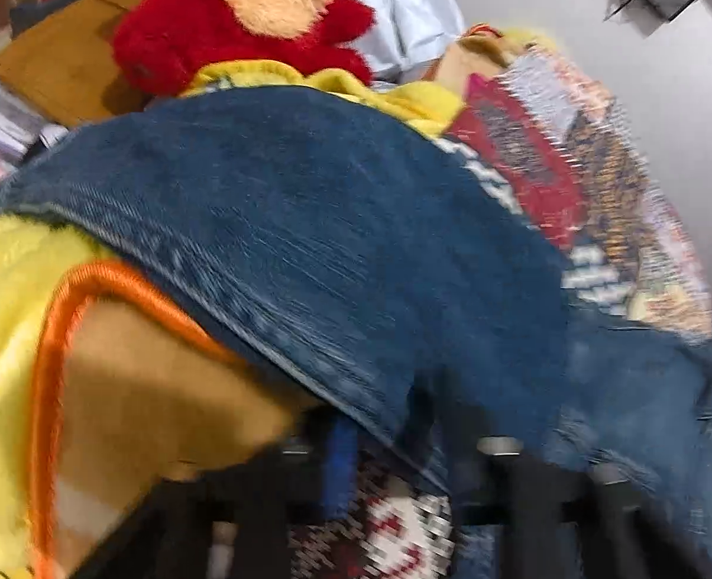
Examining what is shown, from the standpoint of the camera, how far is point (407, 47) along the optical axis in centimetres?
52.0

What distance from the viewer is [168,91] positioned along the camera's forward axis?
0.728ft

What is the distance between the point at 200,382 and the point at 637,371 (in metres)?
0.31

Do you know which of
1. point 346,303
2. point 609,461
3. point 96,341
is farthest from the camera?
point 609,461

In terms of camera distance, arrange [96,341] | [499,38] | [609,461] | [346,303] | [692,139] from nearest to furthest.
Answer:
[96,341] < [346,303] < [609,461] < [499,38] < [692,139]

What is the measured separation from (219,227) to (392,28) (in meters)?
0.61

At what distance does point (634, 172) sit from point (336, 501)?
65.0 centimetres

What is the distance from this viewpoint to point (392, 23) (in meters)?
0.52

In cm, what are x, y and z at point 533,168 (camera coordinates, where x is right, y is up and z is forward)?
(17.1, 12.0, 31.1)

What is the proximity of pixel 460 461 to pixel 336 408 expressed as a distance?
3.9 cm

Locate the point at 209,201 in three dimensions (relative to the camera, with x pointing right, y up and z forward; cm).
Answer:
(-4.4, 2.6, 10.0)

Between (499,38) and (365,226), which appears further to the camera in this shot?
(499,38)

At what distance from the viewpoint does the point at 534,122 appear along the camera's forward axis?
373 millimetres

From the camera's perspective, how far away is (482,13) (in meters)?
1.02

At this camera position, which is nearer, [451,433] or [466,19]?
[451,433]

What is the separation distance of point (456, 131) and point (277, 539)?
0.27 meters

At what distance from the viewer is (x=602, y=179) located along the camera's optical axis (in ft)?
1.31

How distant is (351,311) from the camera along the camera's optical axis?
4.29 inches

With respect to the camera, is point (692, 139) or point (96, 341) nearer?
point (96, 341)

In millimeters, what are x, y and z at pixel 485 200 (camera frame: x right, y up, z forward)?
(71, 50, 189)

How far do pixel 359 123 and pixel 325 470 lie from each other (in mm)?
132

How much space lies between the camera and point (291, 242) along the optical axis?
10.7 centimetres

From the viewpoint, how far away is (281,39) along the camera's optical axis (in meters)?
0.25
